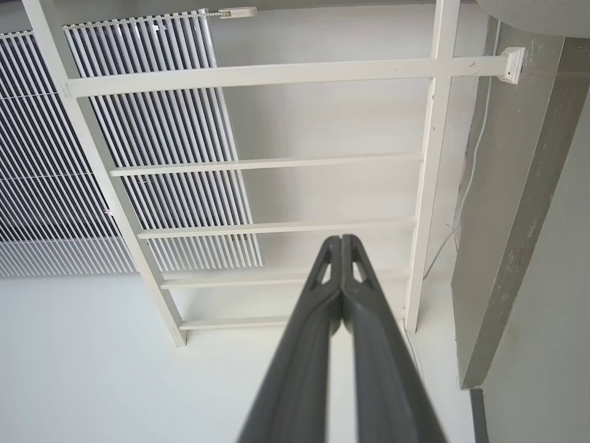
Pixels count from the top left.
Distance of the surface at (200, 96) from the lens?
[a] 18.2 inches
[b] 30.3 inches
b

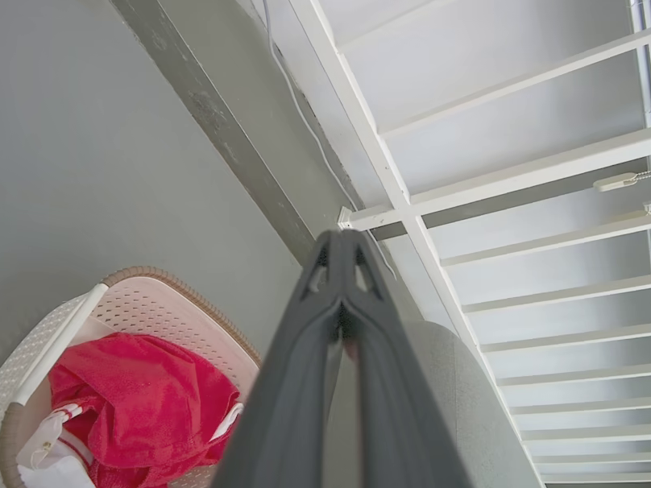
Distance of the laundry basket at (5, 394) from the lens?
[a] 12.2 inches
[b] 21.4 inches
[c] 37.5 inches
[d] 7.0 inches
a

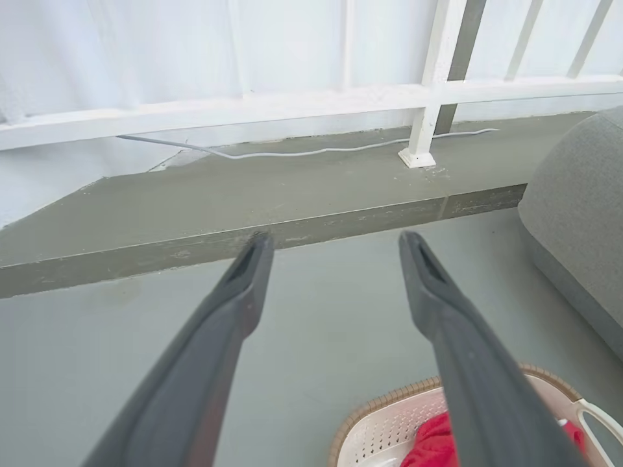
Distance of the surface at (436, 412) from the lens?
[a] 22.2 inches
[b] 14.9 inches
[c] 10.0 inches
b

